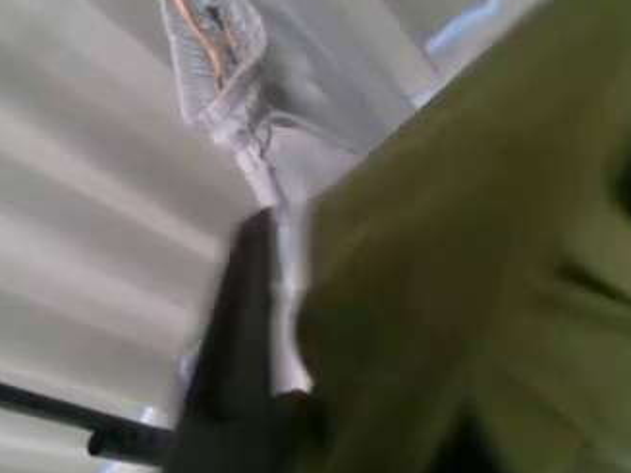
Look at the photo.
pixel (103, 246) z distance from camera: 119 cm
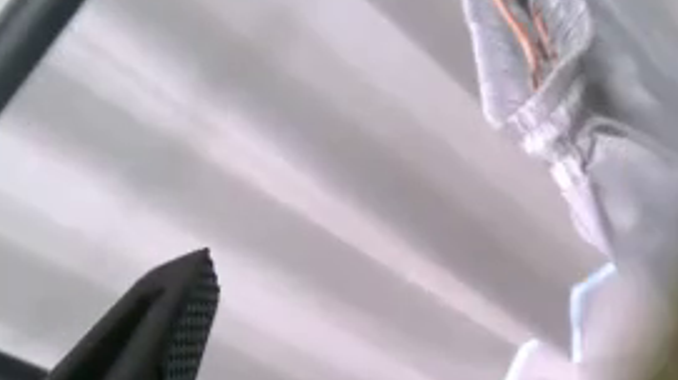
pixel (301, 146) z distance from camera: 116 cm
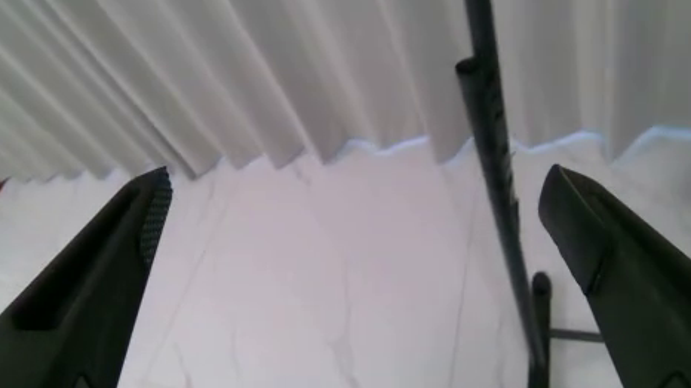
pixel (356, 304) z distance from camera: 118 cm
